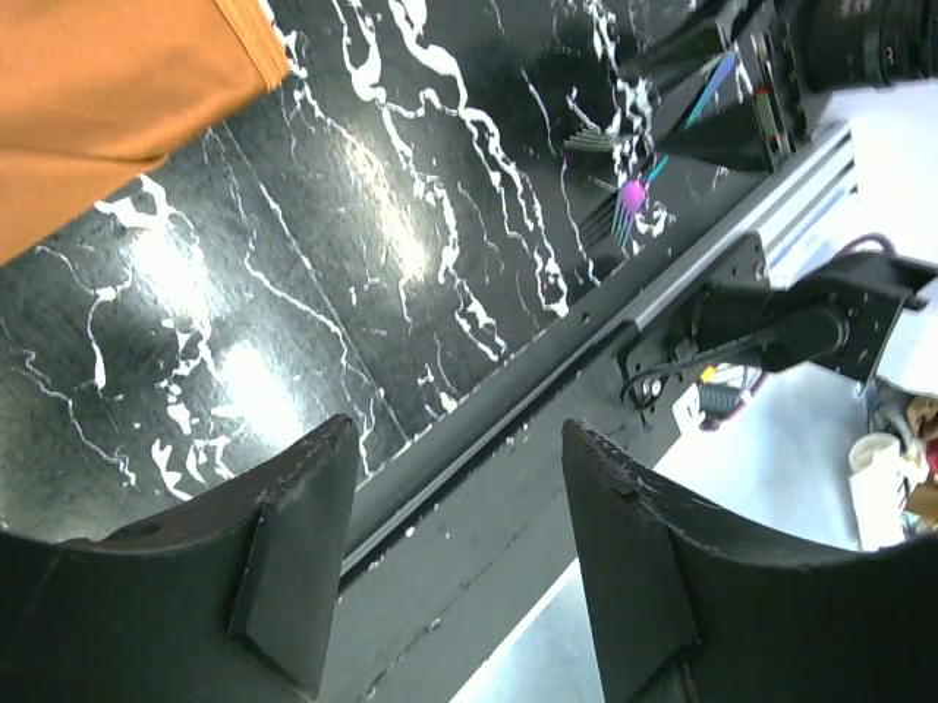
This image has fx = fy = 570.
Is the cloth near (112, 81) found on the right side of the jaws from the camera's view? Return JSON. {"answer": false}
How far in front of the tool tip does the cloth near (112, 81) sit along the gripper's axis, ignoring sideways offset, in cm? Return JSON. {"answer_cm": 13}
